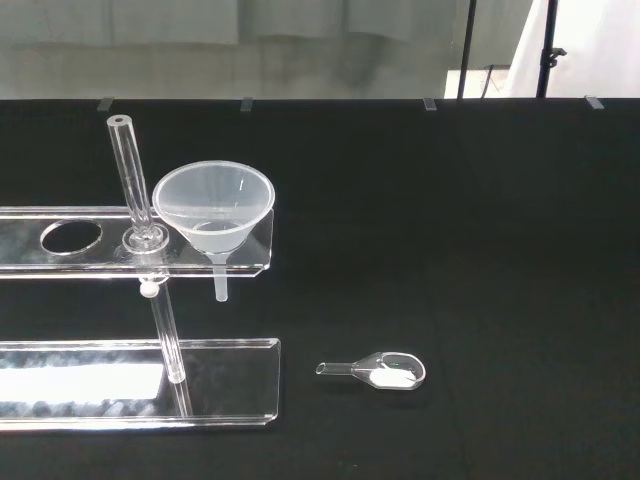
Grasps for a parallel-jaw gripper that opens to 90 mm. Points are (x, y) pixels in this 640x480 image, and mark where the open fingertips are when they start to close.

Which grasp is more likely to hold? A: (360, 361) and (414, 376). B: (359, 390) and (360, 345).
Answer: B

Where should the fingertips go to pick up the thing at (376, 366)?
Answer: [[348, 360], [432, 376]]

